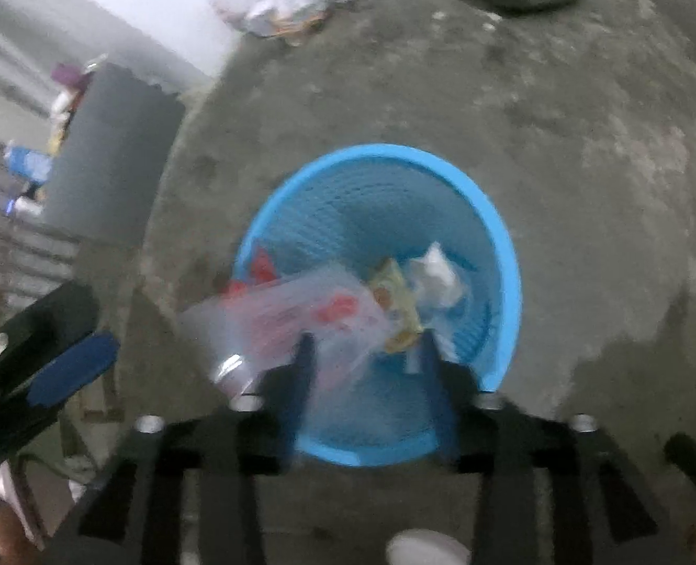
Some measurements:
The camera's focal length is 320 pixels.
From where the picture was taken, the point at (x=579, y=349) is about 0.321 metres away.
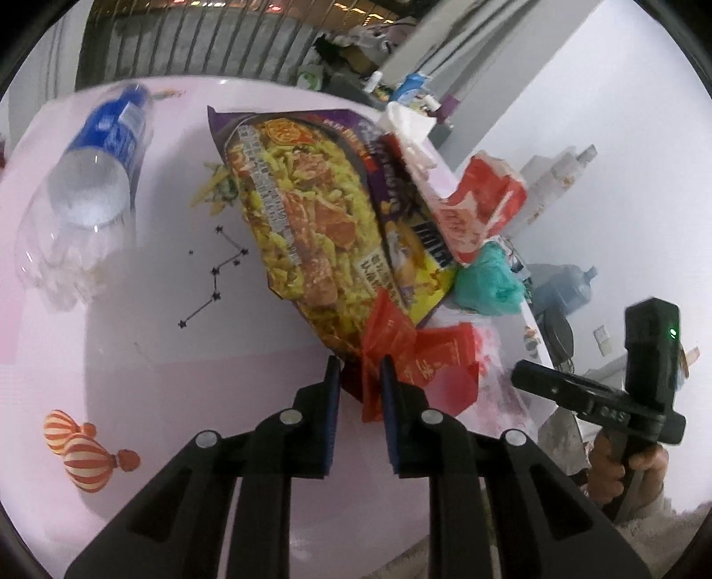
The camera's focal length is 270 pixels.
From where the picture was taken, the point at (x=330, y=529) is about 0.102 metres away.
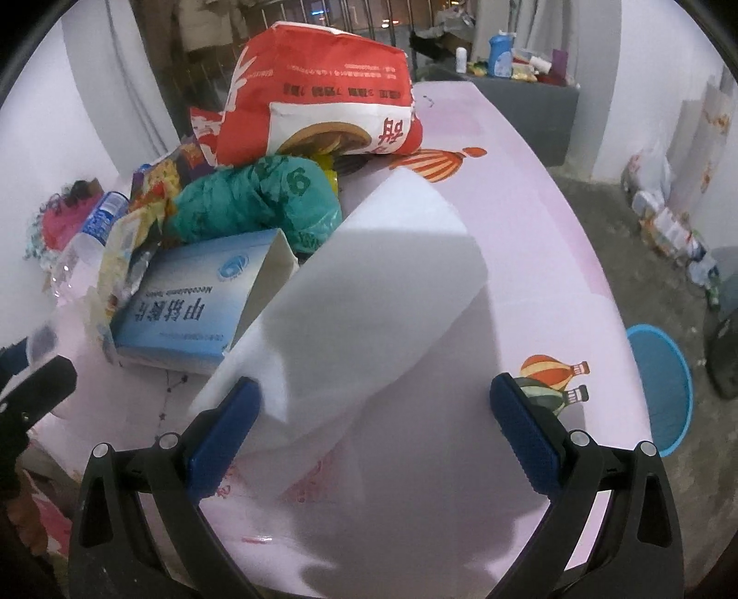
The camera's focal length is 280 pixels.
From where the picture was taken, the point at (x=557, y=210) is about 0.193 metres away.
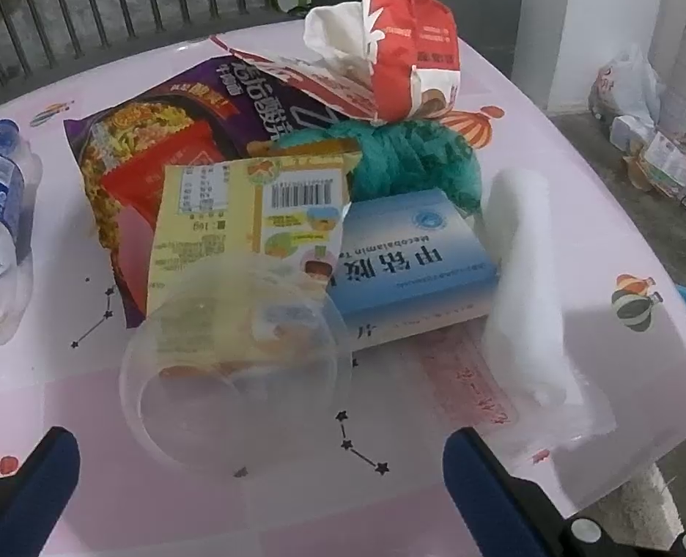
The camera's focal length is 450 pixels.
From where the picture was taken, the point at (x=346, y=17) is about 0.351 metres away.
